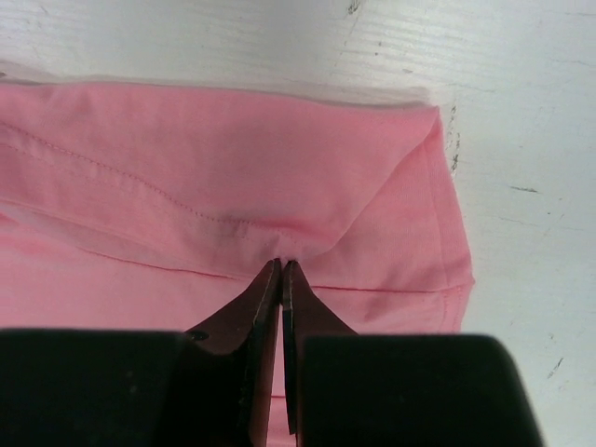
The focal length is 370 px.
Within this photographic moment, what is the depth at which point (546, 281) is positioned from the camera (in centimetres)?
16.6

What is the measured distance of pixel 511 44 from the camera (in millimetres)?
121

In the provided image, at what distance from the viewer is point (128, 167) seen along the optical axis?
140 mm

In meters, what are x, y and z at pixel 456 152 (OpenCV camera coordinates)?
(0.060, -0.029, 0.138)

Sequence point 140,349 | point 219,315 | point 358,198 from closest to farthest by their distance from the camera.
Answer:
point 140,349
point 219,315
point 358,198

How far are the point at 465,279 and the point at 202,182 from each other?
4.68 inches

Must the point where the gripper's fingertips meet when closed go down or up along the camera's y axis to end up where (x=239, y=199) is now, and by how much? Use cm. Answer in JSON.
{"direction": "up", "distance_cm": 2.8}

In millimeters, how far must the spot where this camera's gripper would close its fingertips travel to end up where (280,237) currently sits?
14

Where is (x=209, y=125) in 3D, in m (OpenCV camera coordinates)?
(-0.033, -0.038, 0.133)

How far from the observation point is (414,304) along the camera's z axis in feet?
0.544

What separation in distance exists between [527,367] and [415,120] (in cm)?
15.1

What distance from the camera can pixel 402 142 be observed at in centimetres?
13.4

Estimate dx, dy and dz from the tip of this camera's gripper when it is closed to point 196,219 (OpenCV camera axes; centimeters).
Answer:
(-3.5, -2.1, 0.1)

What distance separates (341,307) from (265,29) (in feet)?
0.386

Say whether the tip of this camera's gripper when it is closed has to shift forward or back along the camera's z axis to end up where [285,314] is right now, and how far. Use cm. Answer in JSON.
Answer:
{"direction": "back", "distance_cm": 5.5}

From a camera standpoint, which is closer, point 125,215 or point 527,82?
point 527,82

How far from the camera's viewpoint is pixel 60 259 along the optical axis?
0.160m

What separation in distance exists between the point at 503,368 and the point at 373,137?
0.110 metres

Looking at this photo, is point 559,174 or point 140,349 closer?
point 140,349

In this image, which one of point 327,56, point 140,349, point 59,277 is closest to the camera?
point 140,349

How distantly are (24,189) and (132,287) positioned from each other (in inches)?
2.31

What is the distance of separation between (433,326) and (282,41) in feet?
0.456

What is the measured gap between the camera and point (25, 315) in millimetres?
174

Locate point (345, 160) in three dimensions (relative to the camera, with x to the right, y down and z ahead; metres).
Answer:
(0.018, -0.026, 0.137)

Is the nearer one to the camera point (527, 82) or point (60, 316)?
point (527, 82)

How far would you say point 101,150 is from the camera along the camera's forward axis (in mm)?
137

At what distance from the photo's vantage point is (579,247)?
15.8 cm
